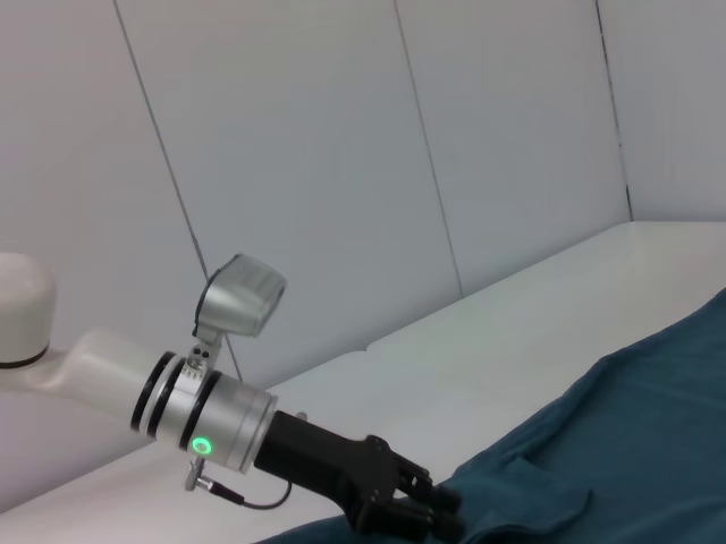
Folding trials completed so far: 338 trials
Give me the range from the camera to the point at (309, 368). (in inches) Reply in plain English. Around 37.1 in.
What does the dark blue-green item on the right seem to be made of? Fabric
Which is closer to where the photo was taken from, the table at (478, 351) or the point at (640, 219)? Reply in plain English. The table at (478, 351) is closer.
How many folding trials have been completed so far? 338 trials
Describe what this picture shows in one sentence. A white robot arm with a black gripper reaches down to a dark teal cloth spread on a white surface, with pale panels behind it.
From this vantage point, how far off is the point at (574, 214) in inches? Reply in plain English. I'd estimate 44.1 in.
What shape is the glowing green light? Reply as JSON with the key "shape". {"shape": "ring"}
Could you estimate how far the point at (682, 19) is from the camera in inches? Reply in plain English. Maybe 38.1 in.
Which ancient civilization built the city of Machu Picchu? The Inca built Machu Picchu.
